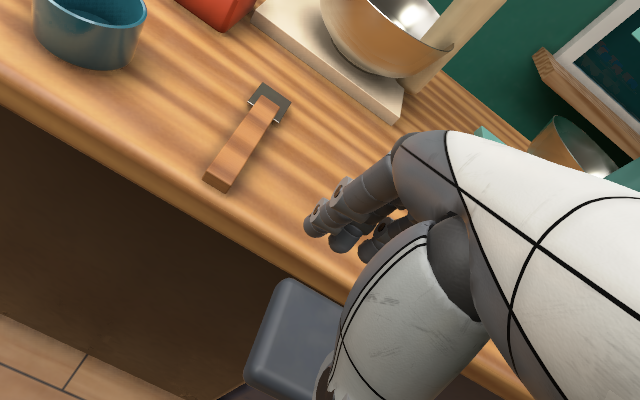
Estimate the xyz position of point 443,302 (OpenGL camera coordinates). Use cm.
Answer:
(2.6, -2.1, -8.1)

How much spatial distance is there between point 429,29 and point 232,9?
384mm

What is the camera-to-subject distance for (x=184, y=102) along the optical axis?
0.459 meters

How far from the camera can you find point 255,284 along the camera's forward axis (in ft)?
2.022

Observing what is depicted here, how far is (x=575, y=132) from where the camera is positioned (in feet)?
2.864

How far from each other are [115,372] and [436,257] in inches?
47.41

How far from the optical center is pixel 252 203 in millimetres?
429

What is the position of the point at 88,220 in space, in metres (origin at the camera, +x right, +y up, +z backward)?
(-0.359, -0.032, -0.605)

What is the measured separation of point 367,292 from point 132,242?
611 millimetres

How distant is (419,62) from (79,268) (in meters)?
0.703

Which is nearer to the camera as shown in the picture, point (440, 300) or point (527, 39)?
point (440, 300)

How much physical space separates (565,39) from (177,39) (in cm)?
230.9

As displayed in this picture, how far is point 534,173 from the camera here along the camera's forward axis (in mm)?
78

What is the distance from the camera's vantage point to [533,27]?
2.118 metres

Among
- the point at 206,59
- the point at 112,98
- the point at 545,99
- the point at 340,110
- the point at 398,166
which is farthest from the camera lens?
the point at 545,99

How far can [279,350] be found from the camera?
12.52 inches

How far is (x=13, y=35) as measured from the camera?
1.257ft

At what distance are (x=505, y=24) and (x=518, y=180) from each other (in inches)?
97.41

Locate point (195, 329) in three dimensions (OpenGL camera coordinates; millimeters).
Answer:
(-247, -256, -772)

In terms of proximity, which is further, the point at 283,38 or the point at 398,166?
the point at 283,38

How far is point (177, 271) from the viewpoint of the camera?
0.644 metres

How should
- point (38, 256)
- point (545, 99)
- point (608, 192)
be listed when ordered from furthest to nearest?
point (545, 99) > point (38, 256) > point (608, 192)

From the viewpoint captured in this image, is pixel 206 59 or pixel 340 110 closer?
pixel 206 59
